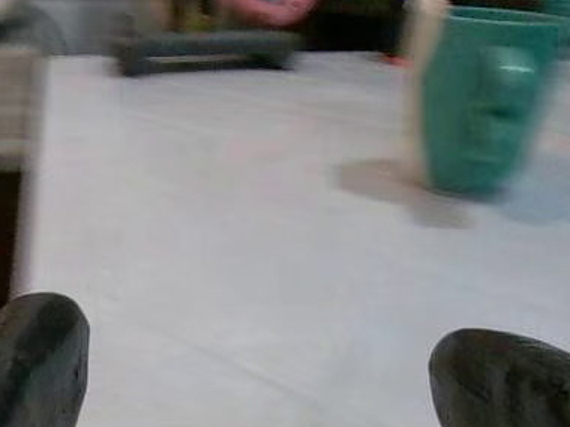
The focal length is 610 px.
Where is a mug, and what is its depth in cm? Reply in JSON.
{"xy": [485, 92], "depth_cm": 30.2}
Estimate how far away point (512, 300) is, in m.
0.258
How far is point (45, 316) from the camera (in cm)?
8.9
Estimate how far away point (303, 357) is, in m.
0.220
